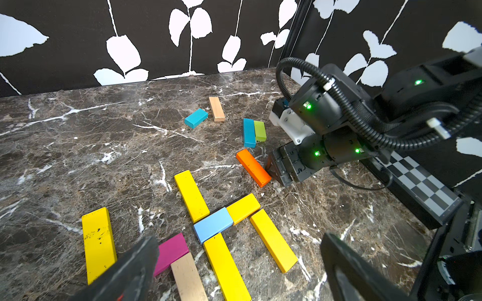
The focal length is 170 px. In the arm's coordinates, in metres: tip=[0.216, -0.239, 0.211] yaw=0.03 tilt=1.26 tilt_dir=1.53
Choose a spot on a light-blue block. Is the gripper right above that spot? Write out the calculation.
Light-blue block: at (218, 222)
Where the gripper would land: (207, 291)
Offset right in the picture ≈ 0.007 m
Offset up in the picture ≈ 0.084 m
Picture right, in the arm's axes = (cos(yaw), sin(yaw)) = (cos(0.03), sin(0.03)) = (1.000, 0.030)
Picture up, in the arm's axes = (-sin(yaw), cos(yaw)) = (-0.030, 1.000)
Move = offset right · picture right + offset up · picture up = 0.007 · (1.000, 0.030) + 0.084 · (-0.030, 1.000) = (0.004, 0.084) m
New position = tip + move = (0.216, -0.239) + (0.004, 0.084) = (0.220, -0.155) m
Length of the move = √(0.004² + 0.084²) = 0.084 m
Lined up (within 0.02 m)? 0.084 ≥ 0.02, so no
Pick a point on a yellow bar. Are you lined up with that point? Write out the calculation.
Yellow bar: at (101, 256)
Where the gripper would land: (207, 291)
Offset right in the picture ≈ -0.144 m
Offset up in the picture ≈ 0.030 m
Picture right, in the arm's axes = (cos(yaw), sin(yaw)) = (cos(0.03), sin(0.03)) = (1.000, 0.030)
Picture up, in the arm's axes = (-sin(yaw), cos(yaw)) = (-0.030, 1.000)
Move = offset right · picture right + offset up · picture up = -0.144 · (1.000, 0.030) + 0.030 · (-0.030, 1.000) = (-0.145, 0.026) m
New position = tip + move = (0.216, -0.239) + (-0.145, 0.026) = (0.071, -0.213) m
Length of the move = √((-0.145)² + 0.026²) = 0.147 m
Lined up (within 0.02 m)? 0.147 ≥ 0.02, so no
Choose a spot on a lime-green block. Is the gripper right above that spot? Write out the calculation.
Lime-green block: at (260, 131)
Where the gripper would land: (207, 291)
Offset right in the picture ≈ 0.102 m
Offset up in the picture ≈ 0.317 m
Picture right, in the arm's axes = (cos(yaw), sin(yaw)) = (cos(0.03), sin(0.03)) = (1.000, 0.030)
Picture up, in the arm's axes = (-sin(yaw), cos(yaw)) = (-0.030, 1.000)
Move = offset right · picture right + offset up · picture up = 0.102 · (1.000, 0.030) + 0.317 · (-0.030, 1.000) = (0.092, 0.320) m
New position = tip + move = (0.216, -0.239) + (0.092, 0.320) = (0.308, 0.081) m
Length of the move = √(0.092² + 0.320²) = 0.333 m
Lined up (within 0.02 m)? 0.333 ≥ 0.02, so no
